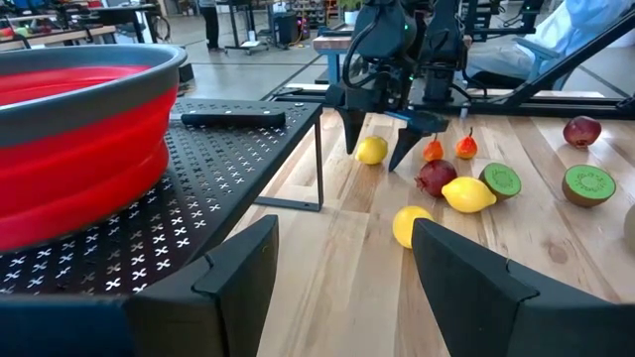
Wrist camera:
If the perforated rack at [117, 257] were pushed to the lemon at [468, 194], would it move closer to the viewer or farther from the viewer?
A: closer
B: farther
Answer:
B
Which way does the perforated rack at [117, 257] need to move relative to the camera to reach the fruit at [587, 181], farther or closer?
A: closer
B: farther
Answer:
B
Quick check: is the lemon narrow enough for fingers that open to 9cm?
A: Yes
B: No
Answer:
A
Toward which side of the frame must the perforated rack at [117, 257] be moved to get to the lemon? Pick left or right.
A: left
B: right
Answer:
B
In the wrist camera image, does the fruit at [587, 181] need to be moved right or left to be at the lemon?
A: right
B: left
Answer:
B
